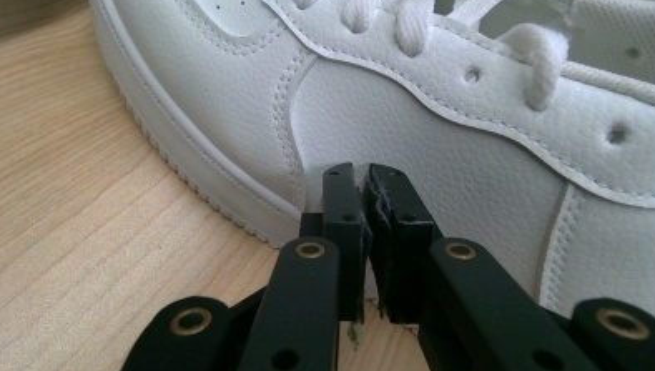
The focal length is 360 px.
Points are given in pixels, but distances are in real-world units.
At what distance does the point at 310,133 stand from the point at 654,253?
3.30 inches

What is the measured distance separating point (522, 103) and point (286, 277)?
0.064 metres

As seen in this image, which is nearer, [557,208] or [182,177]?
[557,208]

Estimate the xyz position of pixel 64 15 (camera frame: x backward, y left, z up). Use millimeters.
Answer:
(-144, 107, 69)

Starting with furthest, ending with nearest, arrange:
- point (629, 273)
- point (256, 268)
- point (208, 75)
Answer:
point (256, 268) > point (208, 75) > point (629, 273)

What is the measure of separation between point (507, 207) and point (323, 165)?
0.046 metres

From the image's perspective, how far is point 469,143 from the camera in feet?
0.285

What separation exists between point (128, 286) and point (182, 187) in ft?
0.126

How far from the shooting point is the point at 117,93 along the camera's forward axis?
0.139 m

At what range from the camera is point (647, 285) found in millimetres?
79

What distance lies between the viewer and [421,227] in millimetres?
75

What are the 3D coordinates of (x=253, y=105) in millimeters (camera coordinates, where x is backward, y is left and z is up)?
(-103, 21, 23)

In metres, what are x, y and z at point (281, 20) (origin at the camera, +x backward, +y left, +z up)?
(-0.098, 0.012, 0.045)

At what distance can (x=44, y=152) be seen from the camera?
0.121 meters

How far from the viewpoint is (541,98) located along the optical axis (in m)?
0.078

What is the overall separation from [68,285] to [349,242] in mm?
91

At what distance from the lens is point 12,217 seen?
0.110m

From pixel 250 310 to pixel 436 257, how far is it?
0.119 ft

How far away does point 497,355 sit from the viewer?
1.91 inches

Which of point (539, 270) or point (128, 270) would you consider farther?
point (128, 270)

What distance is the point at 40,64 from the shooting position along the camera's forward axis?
133 mm

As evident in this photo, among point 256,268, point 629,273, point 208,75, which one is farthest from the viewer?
point 256,268

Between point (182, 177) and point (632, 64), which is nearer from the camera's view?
point (632, 64)
